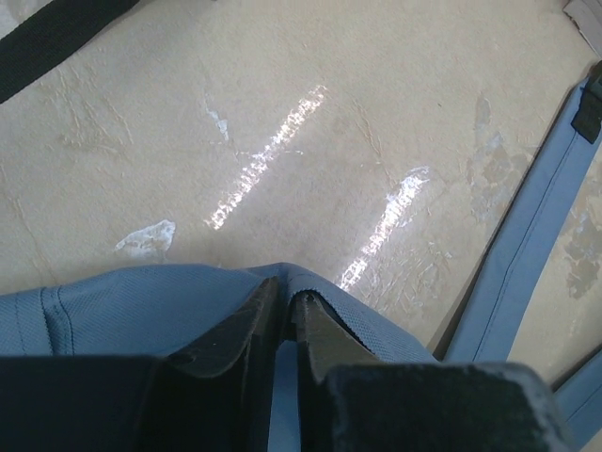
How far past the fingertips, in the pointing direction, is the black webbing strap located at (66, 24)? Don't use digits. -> Thirteen centimetres.
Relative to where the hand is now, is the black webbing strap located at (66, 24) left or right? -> Left.
